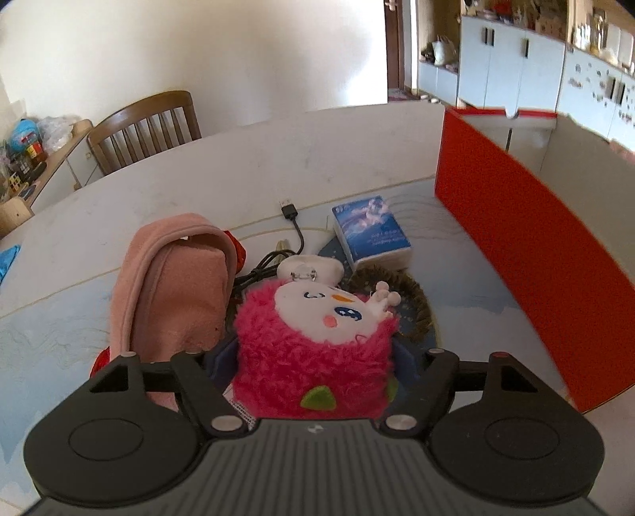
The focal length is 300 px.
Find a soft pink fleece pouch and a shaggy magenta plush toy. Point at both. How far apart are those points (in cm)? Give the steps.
Soft pink fleece pouch: at (175, 290), depth ≈ 17.4 cm
Shaggy magenta plush toy: at (314, 357), depth ≈ 11.2 cm
Difference in the image plane ≈ 9.0 cm
Depth difference = 17.4 - 11.2 = 6.2 cm
Distance = sqrt(difference in the image plane^2 + depth difference^2) = sqrt(9.0^2 + 6.2^2) = 10.9 cm
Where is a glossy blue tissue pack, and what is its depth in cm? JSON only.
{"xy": [371, 232], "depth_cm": 25.0}
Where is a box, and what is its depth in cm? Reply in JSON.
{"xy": [528, 270], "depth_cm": 19.0}
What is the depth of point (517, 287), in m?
0.211
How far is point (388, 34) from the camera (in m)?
2.292
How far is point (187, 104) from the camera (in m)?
0.895
